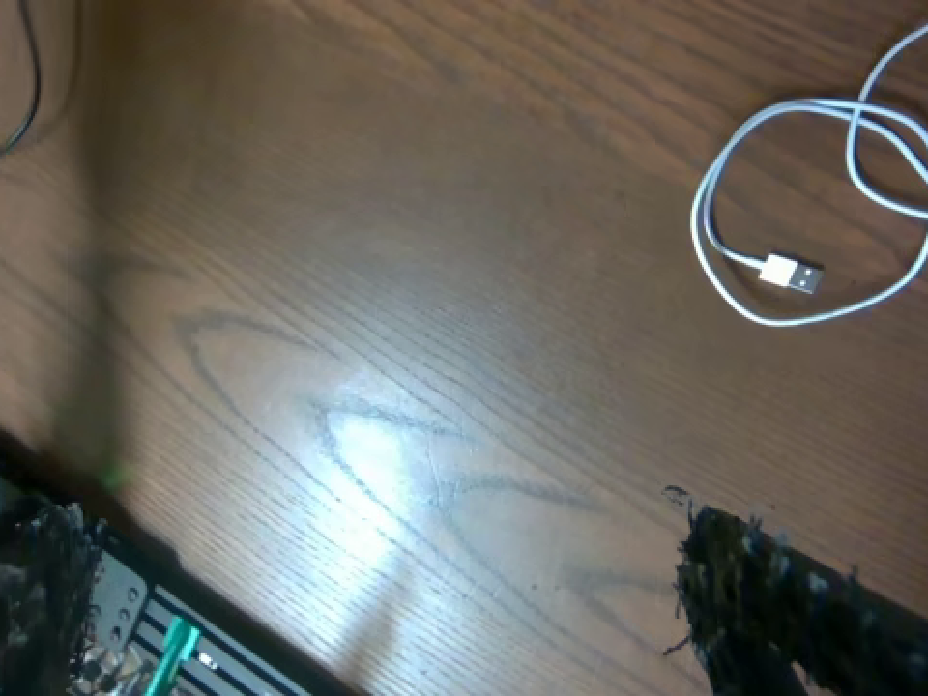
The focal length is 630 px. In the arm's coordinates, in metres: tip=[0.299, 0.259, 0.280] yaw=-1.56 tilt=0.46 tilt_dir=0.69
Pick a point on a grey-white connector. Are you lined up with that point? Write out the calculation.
Grey-white connector: at (783, 271)
Going straight down, the gripper lands at: (520, 370)
Error right in the picture ≈ 0.132 m
Error up in the picture ≈ 0.057 m
Picture right, in the arm's axes = (cos(yaw), sin(yaw)) = (cos(-1.56), sin(-1.56)) = (0.011, -1.000)
Picture up, in the arm's axes = (-sin(yaw), cos(yaw)) = (1.000, 0.011)
Move = error right × picture right + error up × picture up = 0.132 × (0.011, -1.000) + 0.057 × (1.000, 0.011) = (0.058, -0.131) m
Target = tip + move = (0.299, 0.259) + (0.058, -0.131) = (0.357, 0.128) m
Length of the move = √(0.058² + (-0.131)²) = 0.143 m
Lined up (within 0.02 m)? 0.143 ≥ 0.02, so no
